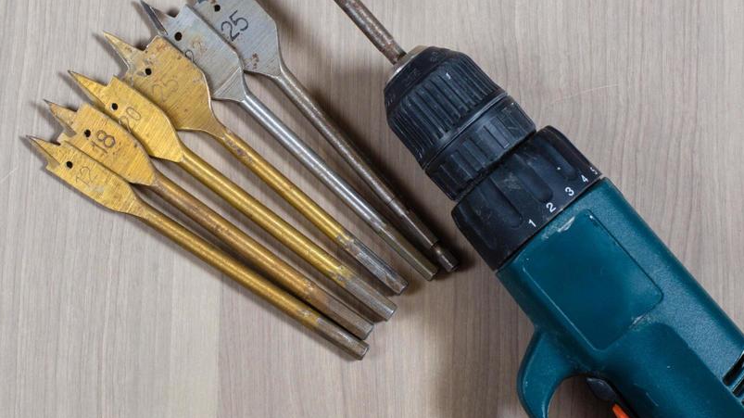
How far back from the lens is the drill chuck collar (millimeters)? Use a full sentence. From where the picture was taken, the drill chuck collar is about 466 mm away.
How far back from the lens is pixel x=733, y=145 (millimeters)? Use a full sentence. From where the picture was taken, pixel x=733, y=145 is about 525 mm away.
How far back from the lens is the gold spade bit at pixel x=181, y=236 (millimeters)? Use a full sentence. From where the picture was taken, the gold spade bit at pixel x=181, y=236 is about 511 mm away.
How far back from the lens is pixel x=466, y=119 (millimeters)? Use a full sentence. From where the picture was taken, pixel x=466, y=119 is about 467 mm away.
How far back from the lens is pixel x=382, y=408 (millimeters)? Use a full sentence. From where the picture was taken, pixel x=382, y=408 is about 520 mm away.
